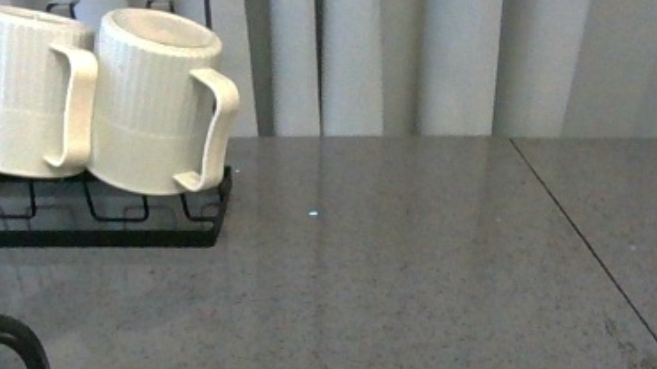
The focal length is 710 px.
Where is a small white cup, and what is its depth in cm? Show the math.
Position in the image: (166, 110)
Edge pixels: (159, 193), (173, 14)
Size in the image = sqrt((173 - 159)^2 + (193 - 14)^2) = 180 px
Actual size ≈ 11.4 cm
Depth = focal length * actual size / size in the image = 710 * 11.4 / 180 = 45.0 cm
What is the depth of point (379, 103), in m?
0.71
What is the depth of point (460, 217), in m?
0.55
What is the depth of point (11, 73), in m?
0.43
